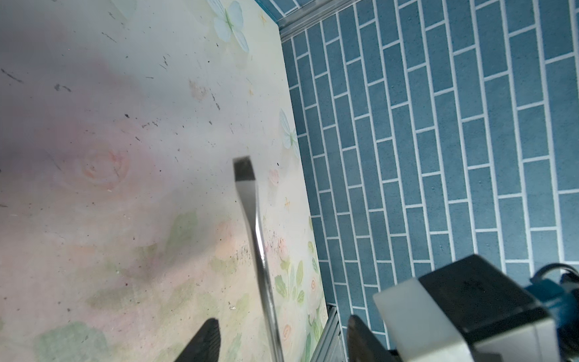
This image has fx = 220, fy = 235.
- How far from the camera would you say the spot at column 167, row 177 is? I need it in centimetres. Tell me briefly.
- I'd say 23.3 cm.
- Estimate depth: the spot at column 95, row 222. I need it in centimetres. Tell me briefly.
- It's about 17.0 cm away.
- What depth does the camera see the spot at column 497, row 188 at? I need it in centimetres. Tell me briefly.
- Roughly 46.4 cm from the viewpoint.
- Which object, the spot at column 105, row 152 or the spot at column 436, row 0, has more distance to the camera? Tell me briefly.
- The spot at column 436, row 0 is the farther one.
